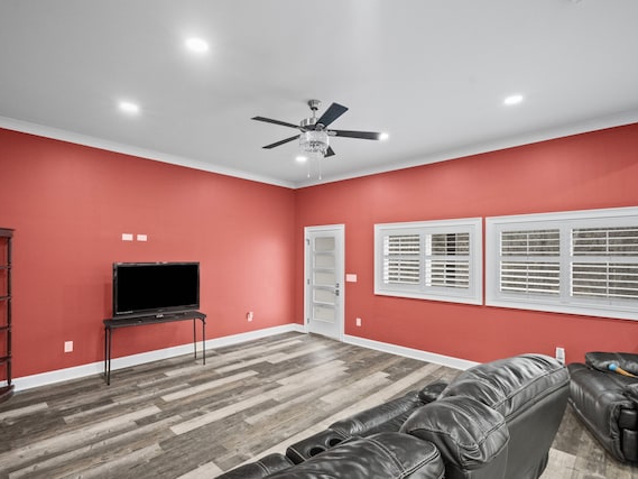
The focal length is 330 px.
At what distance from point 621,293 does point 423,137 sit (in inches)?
104

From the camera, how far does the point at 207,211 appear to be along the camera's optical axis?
5328 millimetres

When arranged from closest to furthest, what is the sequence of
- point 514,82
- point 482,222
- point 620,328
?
point 514,82 → point 620,328 → point 482,222

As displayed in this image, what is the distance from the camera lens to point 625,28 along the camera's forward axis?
215 cm

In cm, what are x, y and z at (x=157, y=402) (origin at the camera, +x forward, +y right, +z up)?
(339, -166, -167)

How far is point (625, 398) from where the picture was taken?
2442 millimetres

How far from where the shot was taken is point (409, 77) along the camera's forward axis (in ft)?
9.06

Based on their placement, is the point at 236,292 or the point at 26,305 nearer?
the point at 26,305

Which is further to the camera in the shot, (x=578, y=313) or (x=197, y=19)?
(x=578, y=313)

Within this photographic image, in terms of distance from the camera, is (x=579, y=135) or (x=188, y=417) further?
(x=579, y=135)

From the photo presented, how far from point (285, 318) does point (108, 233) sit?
3.43 metres

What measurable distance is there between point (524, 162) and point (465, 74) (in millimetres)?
1893

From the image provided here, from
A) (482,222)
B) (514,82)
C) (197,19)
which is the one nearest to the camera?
(197,19)

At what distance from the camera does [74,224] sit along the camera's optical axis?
4048mm

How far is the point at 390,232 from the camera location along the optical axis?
17.3ft

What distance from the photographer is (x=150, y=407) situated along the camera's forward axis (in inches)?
129

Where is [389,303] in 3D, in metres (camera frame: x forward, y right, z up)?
(5.24, 1.11, -1.00)

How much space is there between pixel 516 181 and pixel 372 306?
2.74 metres

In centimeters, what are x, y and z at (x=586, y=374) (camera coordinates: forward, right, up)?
(293, 235, -118)

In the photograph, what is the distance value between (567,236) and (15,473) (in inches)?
210

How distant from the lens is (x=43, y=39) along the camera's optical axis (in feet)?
7.43

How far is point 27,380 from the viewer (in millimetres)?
3661

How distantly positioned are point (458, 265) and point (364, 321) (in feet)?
5.98
